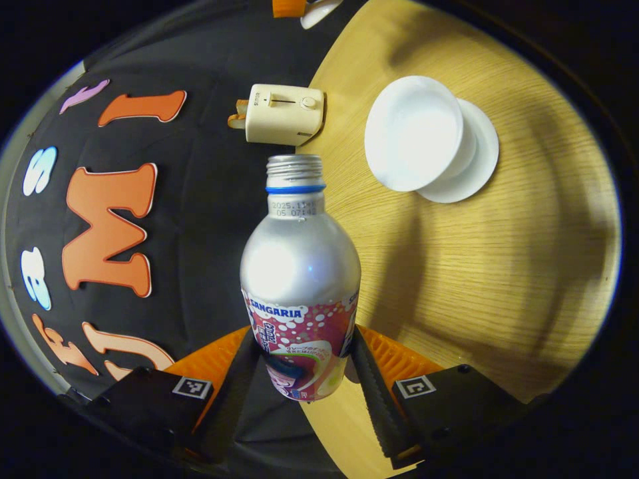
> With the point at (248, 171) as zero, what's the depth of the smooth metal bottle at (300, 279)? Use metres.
-0.417m
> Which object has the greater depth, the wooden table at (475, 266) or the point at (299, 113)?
the point at (299, 113)
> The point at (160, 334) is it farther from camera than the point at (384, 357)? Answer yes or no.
yes
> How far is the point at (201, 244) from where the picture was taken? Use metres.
0.439m
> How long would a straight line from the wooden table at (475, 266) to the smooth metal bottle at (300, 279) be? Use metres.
0.114m
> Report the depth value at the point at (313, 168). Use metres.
0.090m
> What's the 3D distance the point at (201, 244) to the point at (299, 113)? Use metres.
0.383m
